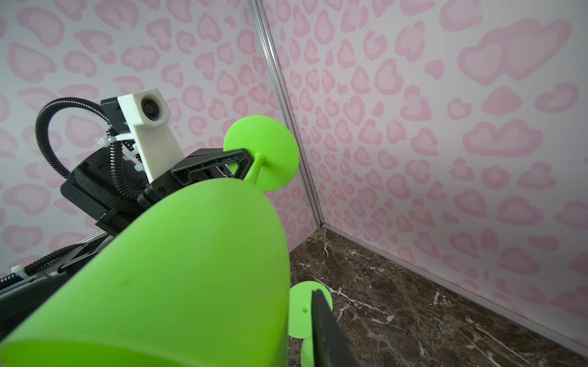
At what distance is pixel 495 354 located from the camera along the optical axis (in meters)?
0.404

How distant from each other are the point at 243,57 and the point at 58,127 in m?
0.527

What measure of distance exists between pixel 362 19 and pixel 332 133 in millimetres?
292

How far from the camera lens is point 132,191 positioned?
238 mm

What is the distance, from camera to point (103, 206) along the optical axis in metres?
0.241

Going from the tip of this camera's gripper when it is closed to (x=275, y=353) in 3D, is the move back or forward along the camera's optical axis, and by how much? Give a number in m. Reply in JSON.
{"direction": "back", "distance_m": 0.035}

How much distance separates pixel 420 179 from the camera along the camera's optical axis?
0.512 metres

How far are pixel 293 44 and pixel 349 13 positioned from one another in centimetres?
22.2

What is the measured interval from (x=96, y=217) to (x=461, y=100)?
599mm

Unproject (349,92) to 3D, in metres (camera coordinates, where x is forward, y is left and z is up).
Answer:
(0.570, -0.159, 0.240)

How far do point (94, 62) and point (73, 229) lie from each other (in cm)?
40.7

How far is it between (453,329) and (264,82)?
2.803ft

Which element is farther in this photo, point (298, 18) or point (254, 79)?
point (254, 79)

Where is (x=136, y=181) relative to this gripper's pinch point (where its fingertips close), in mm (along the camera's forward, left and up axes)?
(154, 187, 54)

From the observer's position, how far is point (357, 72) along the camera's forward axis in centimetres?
52.8

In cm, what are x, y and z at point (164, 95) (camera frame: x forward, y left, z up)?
(60.3, 37.5, 24.6)

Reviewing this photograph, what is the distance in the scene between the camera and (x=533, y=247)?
39.0cm

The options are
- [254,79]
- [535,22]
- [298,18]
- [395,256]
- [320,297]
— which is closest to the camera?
[320,297]

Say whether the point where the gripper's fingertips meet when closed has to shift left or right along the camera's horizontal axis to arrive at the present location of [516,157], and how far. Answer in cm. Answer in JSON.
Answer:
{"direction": "right", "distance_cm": 39.1}

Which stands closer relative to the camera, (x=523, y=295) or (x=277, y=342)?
(x=277, y=342)

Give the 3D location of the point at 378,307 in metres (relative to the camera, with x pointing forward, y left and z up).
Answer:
(0.553, -0.231, -0.309)

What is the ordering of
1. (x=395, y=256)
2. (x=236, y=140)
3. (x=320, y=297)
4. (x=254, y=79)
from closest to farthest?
(x=320, y=297)
(x=236, y=140)
(x=395, y=256)
(x=254, y=79)

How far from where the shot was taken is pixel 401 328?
1.617ft

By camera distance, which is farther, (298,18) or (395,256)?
(395,256)

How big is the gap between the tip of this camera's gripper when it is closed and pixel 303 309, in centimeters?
21.3

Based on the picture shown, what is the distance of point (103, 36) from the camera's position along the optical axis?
51.8cm

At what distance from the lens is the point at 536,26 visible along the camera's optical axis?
0.944 feet
